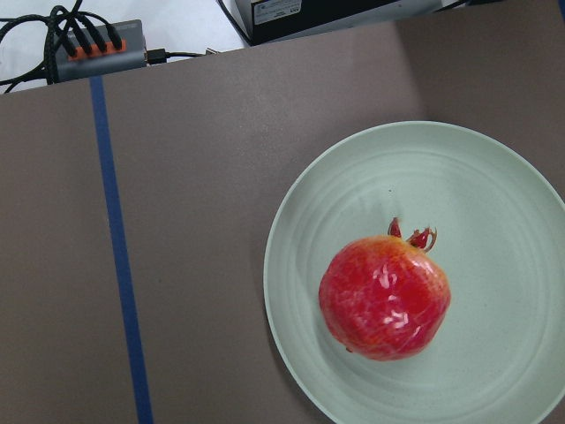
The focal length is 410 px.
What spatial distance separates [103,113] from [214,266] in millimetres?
150

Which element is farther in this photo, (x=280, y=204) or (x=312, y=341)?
(x=280, y=204)

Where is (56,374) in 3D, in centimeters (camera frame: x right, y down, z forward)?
(-15.8, 11.5, 28.4)

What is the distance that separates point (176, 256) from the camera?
0.30 m

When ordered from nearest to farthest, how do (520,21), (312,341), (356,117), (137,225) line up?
(312,341) → (137,225) → (356,117) → (520,21)

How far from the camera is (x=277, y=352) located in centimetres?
29.3

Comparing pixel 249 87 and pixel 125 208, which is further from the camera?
pixel 249 87

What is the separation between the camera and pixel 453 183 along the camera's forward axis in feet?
1.04

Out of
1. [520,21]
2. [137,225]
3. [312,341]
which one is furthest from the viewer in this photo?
[520,21]

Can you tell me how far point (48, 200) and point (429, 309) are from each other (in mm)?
278

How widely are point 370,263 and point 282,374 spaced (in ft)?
0.38

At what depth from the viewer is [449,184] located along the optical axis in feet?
1.04

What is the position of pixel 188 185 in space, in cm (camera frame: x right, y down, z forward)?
(-7.2, -1.9, 31.3)

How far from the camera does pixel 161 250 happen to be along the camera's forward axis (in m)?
0.30

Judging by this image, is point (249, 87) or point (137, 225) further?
point (249, 87)

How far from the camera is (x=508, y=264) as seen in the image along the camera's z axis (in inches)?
12.01

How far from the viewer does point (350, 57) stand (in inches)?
13.33

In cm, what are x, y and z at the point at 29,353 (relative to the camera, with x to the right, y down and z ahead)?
(-17.9, 10.1, 28.6)

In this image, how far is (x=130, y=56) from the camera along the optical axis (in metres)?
0.41

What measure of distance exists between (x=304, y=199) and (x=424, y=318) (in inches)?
4.49

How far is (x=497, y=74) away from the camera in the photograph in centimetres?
34.1

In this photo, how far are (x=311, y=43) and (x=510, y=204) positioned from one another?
8.03 inches

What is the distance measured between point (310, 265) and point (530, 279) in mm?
163
